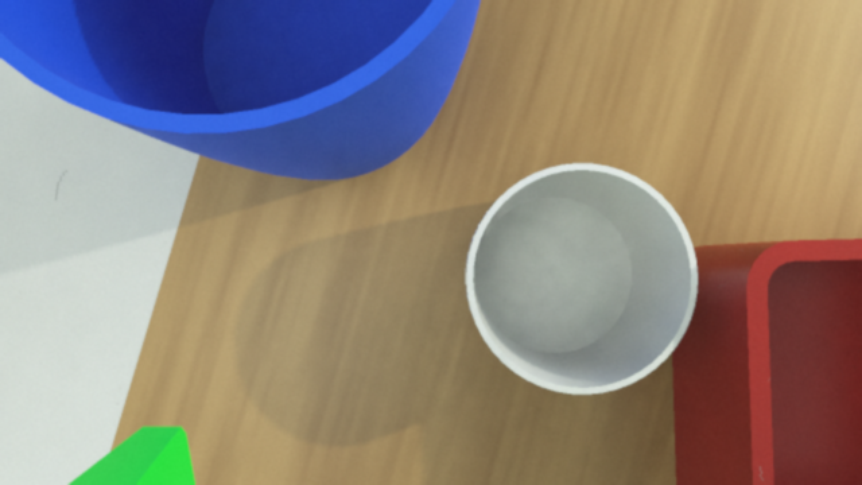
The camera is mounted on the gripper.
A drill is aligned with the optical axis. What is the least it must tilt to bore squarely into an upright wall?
about 89°

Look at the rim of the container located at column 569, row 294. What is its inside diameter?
about 0.06 meters

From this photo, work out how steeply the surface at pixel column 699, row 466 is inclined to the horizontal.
about 90°

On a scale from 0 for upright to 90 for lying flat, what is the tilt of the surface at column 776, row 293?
about 90°

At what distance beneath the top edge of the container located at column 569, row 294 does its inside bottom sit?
about 0.05 meters

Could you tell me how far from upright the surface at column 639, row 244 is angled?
about 6°

